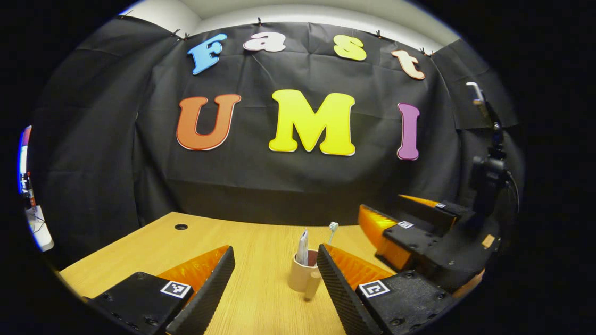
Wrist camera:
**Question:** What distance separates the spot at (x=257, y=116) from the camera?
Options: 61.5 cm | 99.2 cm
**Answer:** 61.5 cm

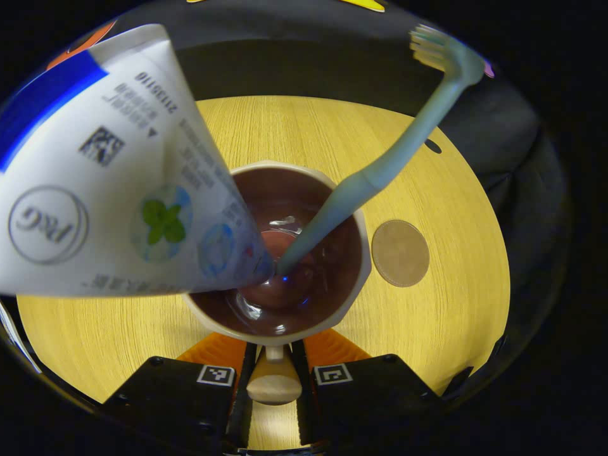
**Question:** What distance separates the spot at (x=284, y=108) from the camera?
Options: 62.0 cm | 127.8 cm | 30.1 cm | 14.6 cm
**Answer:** 30.1 cm

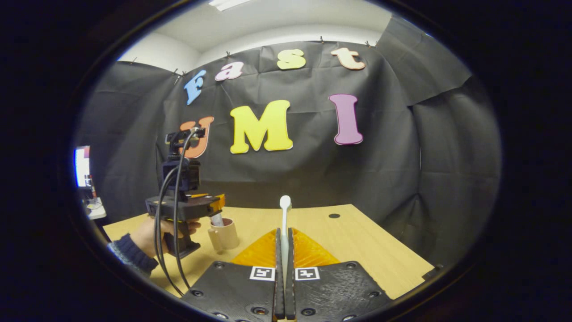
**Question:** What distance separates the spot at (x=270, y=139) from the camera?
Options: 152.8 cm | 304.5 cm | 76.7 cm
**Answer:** 76.7 cm

